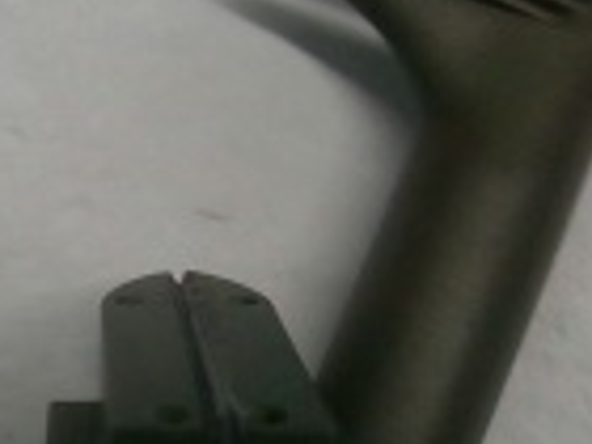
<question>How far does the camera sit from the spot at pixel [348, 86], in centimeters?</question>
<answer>12.0</answer>
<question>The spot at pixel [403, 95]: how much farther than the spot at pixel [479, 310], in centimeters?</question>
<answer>2.1</answer>
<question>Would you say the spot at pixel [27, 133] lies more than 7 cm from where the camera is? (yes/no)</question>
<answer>yes</answer>
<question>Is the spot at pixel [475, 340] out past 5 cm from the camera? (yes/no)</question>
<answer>yes</answer>
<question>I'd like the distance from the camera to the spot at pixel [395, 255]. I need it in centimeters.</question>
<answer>11.0</answer>
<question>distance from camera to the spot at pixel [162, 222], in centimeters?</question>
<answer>11.4</answer>
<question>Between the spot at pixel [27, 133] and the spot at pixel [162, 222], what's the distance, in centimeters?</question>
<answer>2.1</answer>
